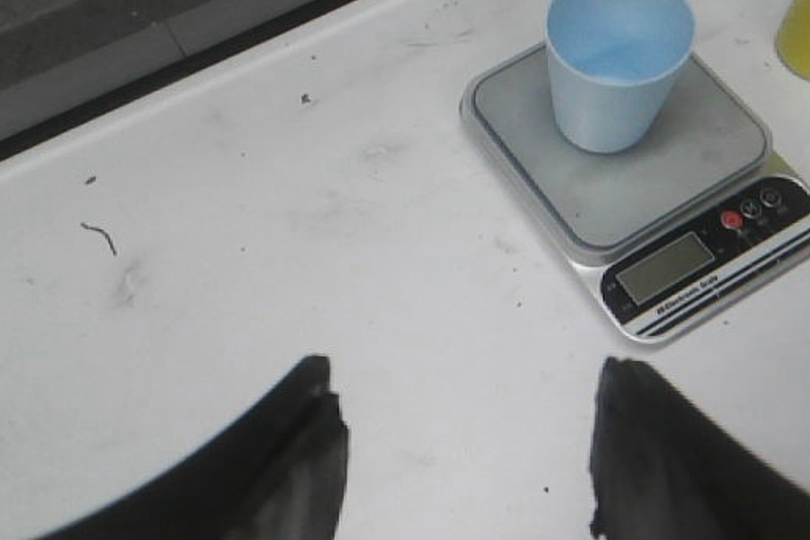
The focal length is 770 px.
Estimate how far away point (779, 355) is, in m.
0.429
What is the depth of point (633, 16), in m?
0.414
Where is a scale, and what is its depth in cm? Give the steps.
Location: (675, 223)
Opposite edges: (551, 235), (735, 97)
Size in the image = √((735 − 551)² + (235 − 97)²) = 230 px
True size ≈ 14.2 cm
Distance from the camera = focal length × true size / size in the image = 770 × 14.2 / 230 = 47.5 cm
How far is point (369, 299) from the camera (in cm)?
45.5
